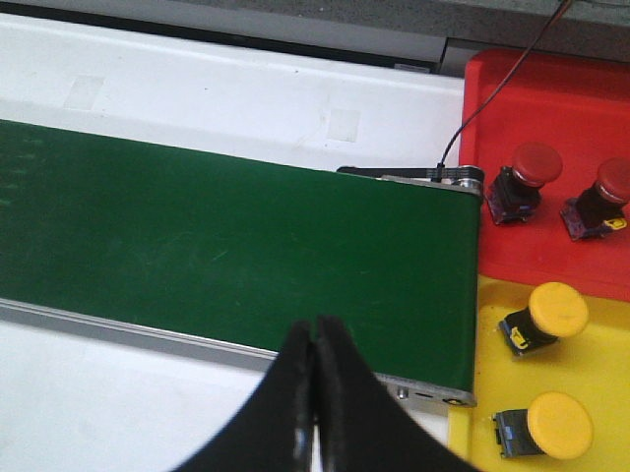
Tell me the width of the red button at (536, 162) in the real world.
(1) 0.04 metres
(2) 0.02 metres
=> 1
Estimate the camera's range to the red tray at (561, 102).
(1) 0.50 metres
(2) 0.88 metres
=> 1
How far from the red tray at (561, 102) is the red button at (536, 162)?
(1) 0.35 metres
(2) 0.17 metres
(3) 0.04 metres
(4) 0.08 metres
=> 2
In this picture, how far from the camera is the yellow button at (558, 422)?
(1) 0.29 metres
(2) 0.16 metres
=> 1
